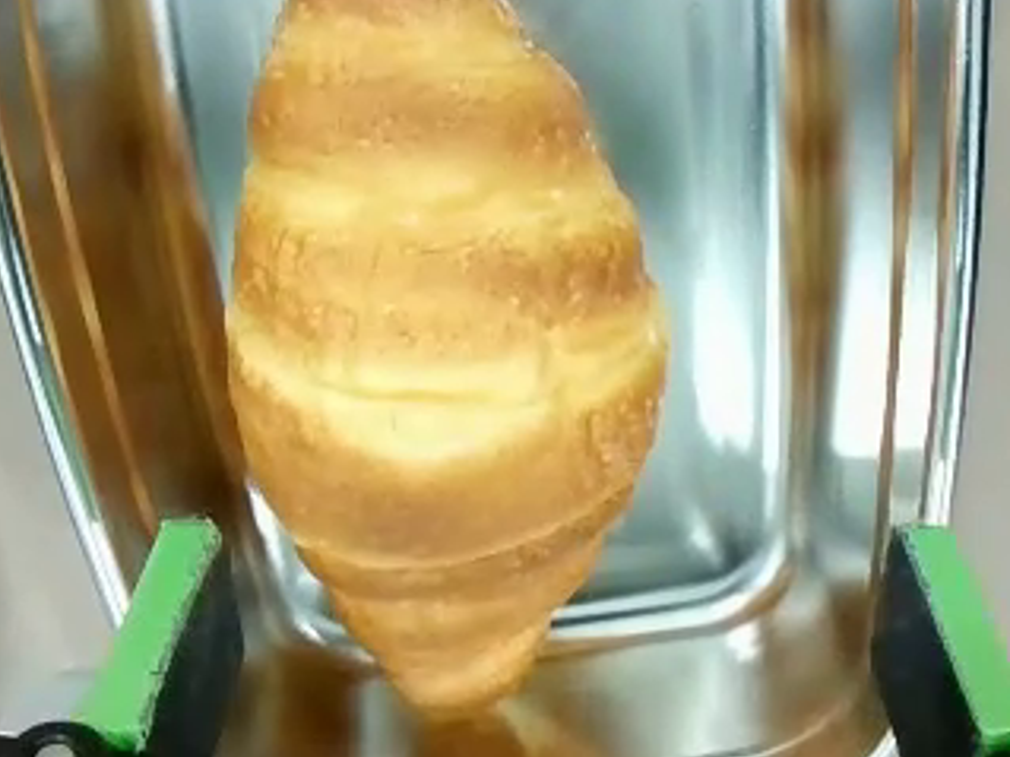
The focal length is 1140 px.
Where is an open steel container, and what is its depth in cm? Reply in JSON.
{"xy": [869, 80], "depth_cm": 16.1}
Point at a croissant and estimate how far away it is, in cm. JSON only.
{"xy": [441, 305], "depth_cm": 15.3}
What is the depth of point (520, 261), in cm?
15.5
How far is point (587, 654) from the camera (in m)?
0.221
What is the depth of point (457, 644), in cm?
18.6
